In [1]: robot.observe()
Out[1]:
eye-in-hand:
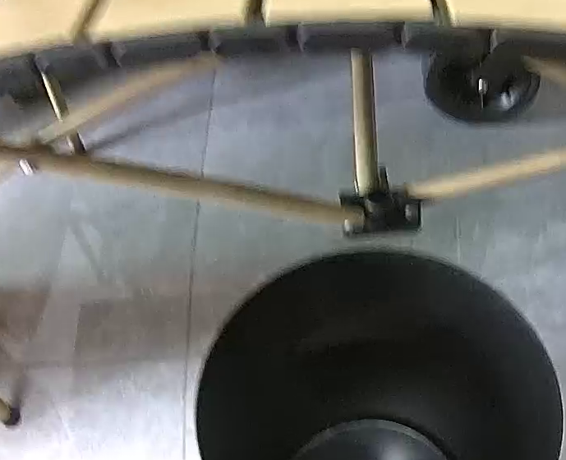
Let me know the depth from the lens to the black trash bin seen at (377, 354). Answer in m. approx. 0.494m
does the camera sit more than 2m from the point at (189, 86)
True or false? false
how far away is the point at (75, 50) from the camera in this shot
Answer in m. approx. 0.194m
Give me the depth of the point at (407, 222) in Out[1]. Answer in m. approx. 0.377m
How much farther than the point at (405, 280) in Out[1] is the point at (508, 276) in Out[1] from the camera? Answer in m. approx. 0.291m
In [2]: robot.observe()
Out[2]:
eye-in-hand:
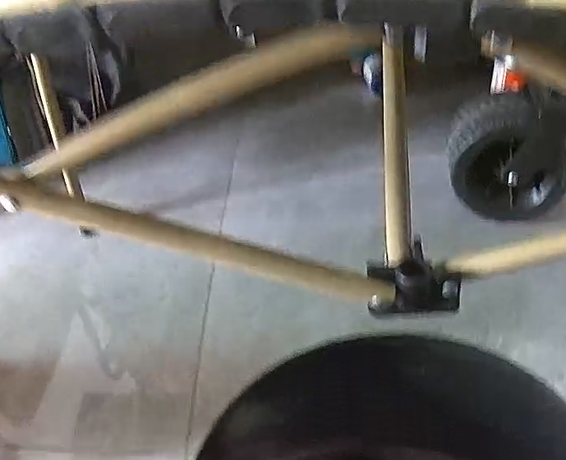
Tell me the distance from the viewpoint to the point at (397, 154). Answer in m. approx. 0.364m
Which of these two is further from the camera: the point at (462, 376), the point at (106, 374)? the point at (106, 374)
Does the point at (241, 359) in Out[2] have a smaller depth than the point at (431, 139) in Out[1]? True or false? true
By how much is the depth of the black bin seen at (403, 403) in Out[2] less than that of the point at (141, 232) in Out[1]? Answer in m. 0.433m
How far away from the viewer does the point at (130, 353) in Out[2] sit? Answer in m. approx. 0.703m
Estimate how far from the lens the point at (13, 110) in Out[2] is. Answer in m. approx. 0.942m
